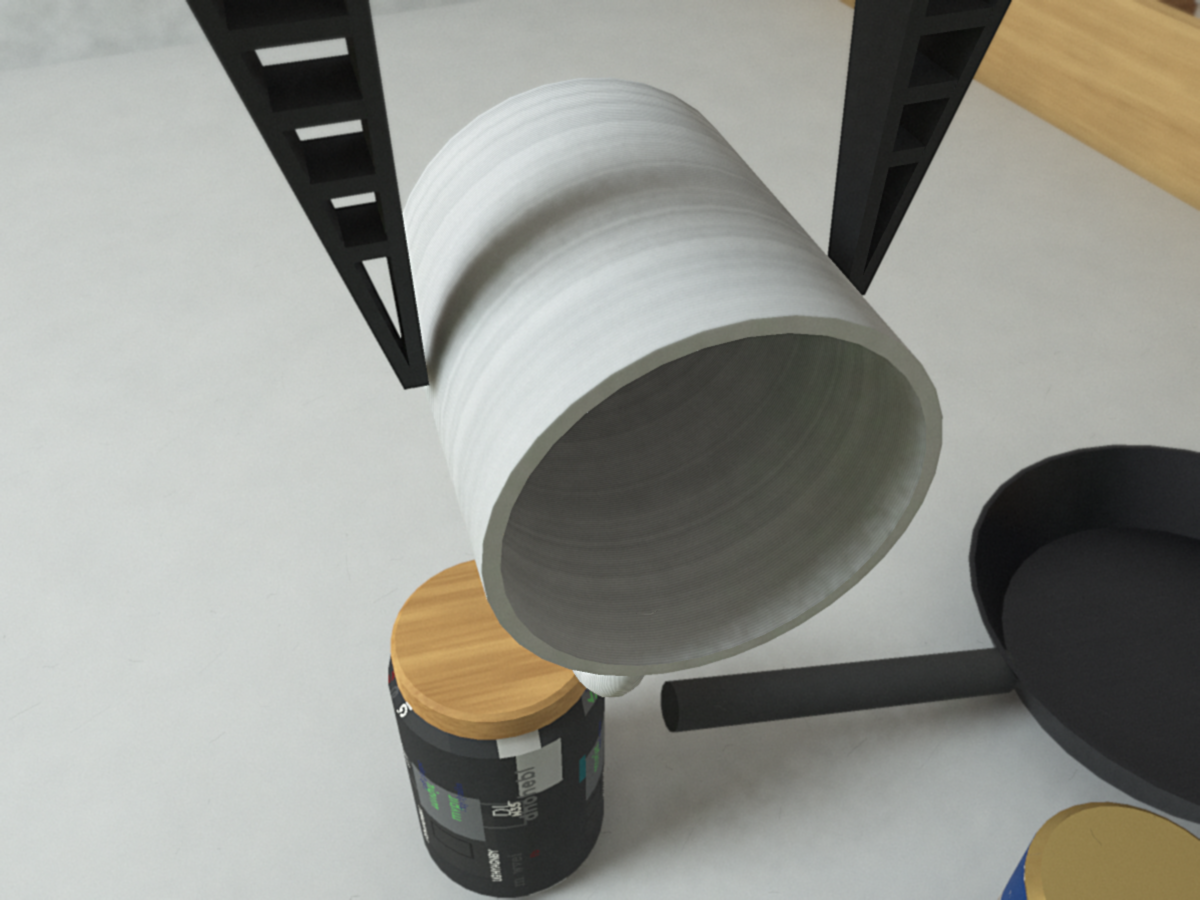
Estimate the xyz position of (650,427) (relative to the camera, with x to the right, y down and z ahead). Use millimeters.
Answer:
(12, -5, 240)

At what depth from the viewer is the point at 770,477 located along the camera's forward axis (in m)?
0.215

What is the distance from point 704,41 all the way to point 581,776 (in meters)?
0.967

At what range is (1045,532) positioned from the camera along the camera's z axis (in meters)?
0.600

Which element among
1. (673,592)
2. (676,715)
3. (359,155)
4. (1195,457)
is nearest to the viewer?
(359,155)

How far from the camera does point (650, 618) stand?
20.1 centimetres

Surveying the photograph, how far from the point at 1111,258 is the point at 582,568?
775mm

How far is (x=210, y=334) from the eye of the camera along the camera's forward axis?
758 mm

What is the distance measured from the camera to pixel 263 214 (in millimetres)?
885

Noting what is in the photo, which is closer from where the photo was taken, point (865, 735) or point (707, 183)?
point (707, 183)

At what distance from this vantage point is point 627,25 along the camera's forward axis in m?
1.205

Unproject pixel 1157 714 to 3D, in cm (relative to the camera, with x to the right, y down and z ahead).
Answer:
(27.6, 13.1, 51.8)

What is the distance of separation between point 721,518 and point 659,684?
33.6cm

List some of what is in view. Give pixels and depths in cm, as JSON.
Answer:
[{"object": "mug", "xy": [692, 453], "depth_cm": 23.0}]

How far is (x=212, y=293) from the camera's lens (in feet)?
2.616

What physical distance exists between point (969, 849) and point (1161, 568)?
222 mm

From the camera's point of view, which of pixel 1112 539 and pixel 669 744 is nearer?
pixel 669 744

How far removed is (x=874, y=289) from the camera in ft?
2.636
